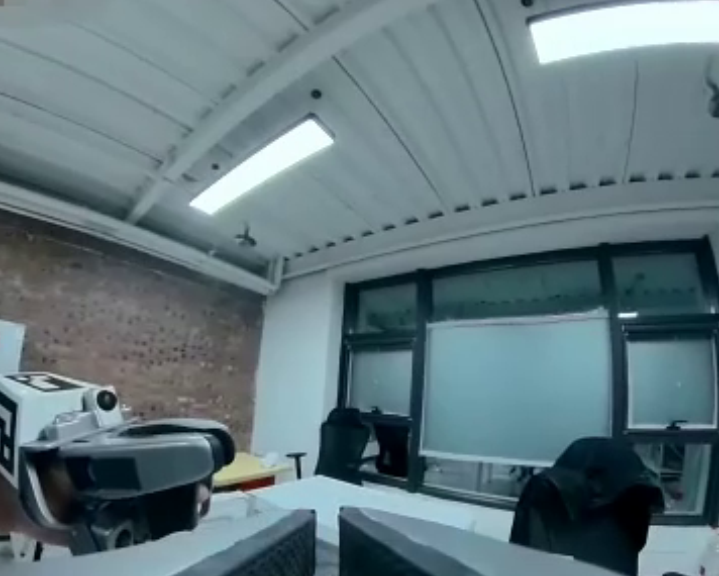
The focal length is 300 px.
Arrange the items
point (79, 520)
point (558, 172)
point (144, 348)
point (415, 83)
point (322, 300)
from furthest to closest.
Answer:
point (322, 300) → point (144, 348) → point (558, 172) → point (415, 83) → point (79, 520)

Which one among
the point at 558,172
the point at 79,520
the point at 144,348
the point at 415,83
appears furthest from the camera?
the point at 144,348

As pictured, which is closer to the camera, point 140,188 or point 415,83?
point 415,83

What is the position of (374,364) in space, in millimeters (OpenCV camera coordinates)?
(172, 818, 3234)

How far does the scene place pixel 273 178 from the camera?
2.437 metres

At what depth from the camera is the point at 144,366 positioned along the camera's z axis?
2.521 m

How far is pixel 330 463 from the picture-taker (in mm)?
2501

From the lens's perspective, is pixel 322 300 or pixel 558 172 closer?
pixel 558 172

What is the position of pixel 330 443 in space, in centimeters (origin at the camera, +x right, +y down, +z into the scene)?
(-25.9, 143.9, 259.3)

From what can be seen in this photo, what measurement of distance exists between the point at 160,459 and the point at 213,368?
138.13 inches

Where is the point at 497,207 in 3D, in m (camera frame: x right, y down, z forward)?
(1.176, -0.717, 2.594)

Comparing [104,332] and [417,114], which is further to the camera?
[104,332]

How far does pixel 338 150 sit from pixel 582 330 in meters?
2.376

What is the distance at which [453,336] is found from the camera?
9.514ft

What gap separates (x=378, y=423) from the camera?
285.0cm

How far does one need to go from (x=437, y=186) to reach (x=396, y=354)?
5.442 feet

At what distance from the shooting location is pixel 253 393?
354.7cm

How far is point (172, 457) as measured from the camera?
120 millimetres

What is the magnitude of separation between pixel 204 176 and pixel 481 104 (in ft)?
6.725

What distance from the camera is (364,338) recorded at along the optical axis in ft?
10.980

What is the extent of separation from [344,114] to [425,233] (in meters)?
1.373

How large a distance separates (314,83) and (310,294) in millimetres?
2329

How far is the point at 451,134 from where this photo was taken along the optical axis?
6.470ft
